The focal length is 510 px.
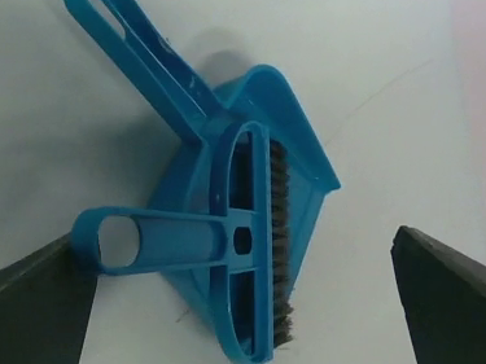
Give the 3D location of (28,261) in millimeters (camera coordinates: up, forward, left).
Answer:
(-18, 114, 49)

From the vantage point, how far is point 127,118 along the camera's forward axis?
198 mm

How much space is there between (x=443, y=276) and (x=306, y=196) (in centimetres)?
17.6

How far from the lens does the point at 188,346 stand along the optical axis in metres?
0.212

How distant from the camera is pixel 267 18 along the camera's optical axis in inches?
10.70

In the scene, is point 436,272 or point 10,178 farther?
point 10,178

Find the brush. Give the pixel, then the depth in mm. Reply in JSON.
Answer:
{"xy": [198, 243], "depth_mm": 173}

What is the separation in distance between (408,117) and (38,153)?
325 mm

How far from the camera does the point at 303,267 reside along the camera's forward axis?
0.922 feet

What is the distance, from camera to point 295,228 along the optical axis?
0.274m

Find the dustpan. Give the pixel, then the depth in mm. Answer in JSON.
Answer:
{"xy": [282, 120], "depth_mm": 254}

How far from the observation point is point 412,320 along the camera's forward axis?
131mm

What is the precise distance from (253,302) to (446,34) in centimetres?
41.0

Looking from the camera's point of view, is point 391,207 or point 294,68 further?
point 391,207

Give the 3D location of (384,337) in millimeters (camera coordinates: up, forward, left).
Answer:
(-109, 353, -98)

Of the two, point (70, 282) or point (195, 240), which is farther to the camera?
point (195, 240)

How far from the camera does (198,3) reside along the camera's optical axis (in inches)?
9.11

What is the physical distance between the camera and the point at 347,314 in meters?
0.315

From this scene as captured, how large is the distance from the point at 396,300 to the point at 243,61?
0.220m
